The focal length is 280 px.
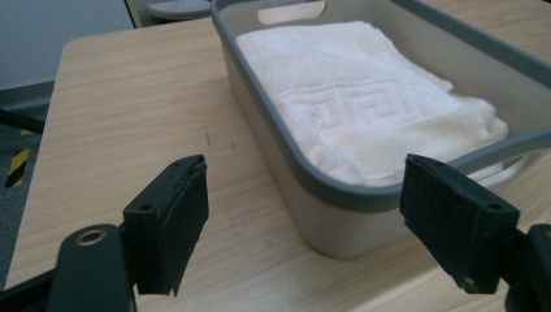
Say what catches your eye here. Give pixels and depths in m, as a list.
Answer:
- towel (363, 103): 0.208 m

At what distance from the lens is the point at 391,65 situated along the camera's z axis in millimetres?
261

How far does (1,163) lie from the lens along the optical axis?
1.050 meters

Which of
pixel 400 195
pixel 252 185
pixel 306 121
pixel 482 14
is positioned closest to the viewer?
pixel 400 195

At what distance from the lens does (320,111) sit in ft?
0.649

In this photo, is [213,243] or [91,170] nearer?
[213,243]

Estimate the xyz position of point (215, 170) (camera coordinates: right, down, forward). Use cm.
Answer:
(-5.2, 1.3, 24.4)

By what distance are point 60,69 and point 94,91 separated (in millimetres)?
82

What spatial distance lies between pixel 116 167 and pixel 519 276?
270mm

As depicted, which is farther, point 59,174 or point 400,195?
point 59,174

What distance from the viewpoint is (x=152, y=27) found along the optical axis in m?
0.438

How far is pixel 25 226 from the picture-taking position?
210mm

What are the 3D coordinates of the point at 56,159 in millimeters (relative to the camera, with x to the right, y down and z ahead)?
(-199, 3, 254)

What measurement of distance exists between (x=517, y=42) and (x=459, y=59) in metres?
0.265

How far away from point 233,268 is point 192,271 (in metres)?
0.027

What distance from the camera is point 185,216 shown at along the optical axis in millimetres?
81

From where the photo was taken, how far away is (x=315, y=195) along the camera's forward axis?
133mm

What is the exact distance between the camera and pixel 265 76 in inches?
8.64
